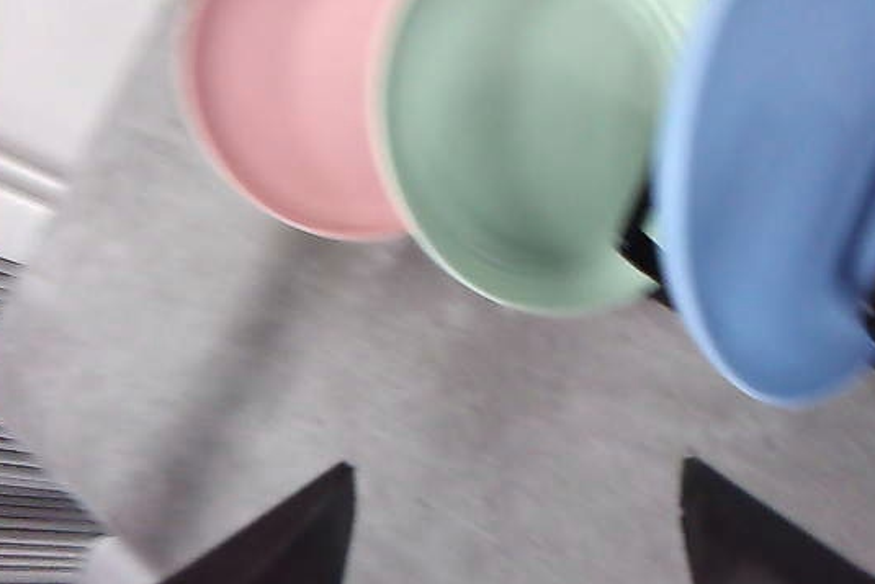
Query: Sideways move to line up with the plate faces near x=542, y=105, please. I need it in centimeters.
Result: Probably 1.5 centimetres right.
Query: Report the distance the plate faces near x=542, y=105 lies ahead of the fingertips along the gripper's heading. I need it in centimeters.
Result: 30.2 centimetres.
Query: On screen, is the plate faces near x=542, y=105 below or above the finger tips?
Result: The plate faces near x=542, y=105 appears above the finger tips in the photo.
